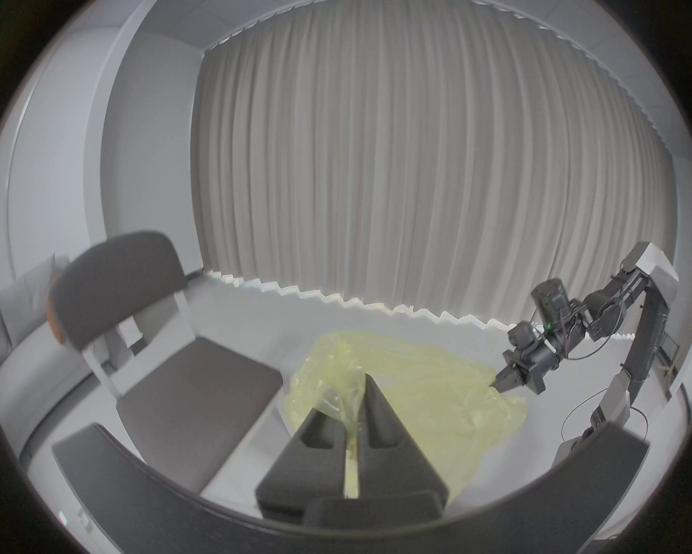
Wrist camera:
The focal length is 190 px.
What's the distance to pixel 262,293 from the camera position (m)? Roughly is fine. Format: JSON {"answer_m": 1.67}
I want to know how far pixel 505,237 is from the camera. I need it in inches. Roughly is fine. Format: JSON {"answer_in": 40}
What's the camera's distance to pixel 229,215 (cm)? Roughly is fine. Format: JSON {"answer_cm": 158}
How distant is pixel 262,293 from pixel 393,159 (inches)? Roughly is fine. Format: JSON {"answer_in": 61}
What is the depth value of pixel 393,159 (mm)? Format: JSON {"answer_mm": 1102}
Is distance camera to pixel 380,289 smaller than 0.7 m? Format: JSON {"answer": false}
